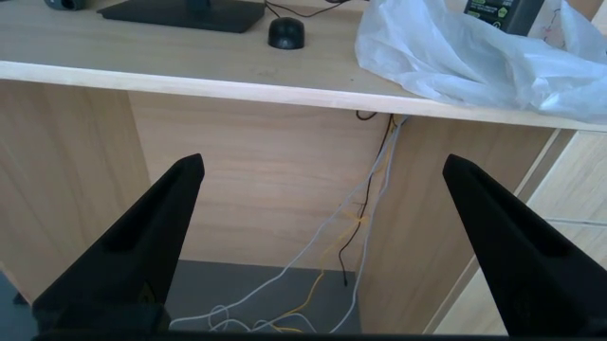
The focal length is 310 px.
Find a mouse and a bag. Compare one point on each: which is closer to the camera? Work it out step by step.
Mouse: at (287, 29), depth: about 41.1 cm
Bag: at (465, 64), depth: about 28.6 cm
Depths: 28.6 < 41.1
Closer: bag
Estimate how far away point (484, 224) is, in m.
0.102
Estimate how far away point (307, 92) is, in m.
0.312
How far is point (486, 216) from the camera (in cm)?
10.0
